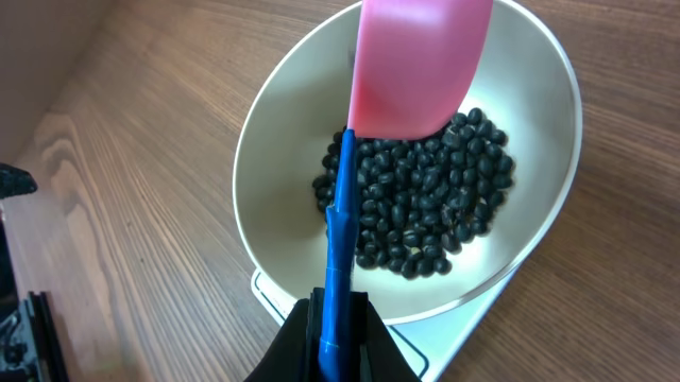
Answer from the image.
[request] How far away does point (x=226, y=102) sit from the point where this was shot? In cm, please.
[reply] 39.6 centimetres
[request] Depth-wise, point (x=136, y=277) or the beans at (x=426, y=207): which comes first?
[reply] The beans at (x=426, y=207)
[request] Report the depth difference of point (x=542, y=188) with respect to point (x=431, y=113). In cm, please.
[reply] 3.0 centimetres
